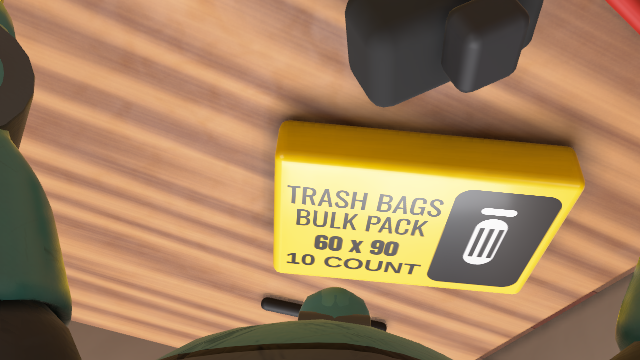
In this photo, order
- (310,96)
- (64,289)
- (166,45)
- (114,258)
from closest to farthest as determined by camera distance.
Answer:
(64,289) → (166,45) → (310,96) → (114,258)

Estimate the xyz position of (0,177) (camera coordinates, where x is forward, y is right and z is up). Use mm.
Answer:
(66, -36, 0)

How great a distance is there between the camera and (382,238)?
54.7 cm

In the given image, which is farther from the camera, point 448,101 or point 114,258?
point 114,258

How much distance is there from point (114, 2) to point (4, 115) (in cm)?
39.9

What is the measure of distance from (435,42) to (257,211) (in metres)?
0.33

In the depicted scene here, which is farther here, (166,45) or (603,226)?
(603,226)

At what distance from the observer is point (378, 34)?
1.058ft

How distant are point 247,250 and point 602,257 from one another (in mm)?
390

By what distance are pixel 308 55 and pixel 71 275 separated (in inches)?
18.20

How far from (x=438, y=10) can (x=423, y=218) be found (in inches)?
9.28

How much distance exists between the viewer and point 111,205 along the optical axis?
2.028 ft

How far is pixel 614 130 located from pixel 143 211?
1.518ft

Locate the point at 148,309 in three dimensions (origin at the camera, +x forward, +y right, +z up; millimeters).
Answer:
(785, -231, -174)

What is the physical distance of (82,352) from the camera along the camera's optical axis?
1.97m

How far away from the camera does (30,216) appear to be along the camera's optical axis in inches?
2.65

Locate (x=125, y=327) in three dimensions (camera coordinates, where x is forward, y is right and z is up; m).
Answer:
(0.829, -0.276, -0.210)

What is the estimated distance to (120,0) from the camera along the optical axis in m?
0.43

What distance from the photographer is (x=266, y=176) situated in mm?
568

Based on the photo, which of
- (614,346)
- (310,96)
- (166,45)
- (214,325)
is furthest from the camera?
(614,346)

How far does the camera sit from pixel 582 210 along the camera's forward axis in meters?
0.57

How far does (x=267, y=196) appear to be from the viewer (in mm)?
590

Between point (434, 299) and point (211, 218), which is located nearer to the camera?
point (211, 218)
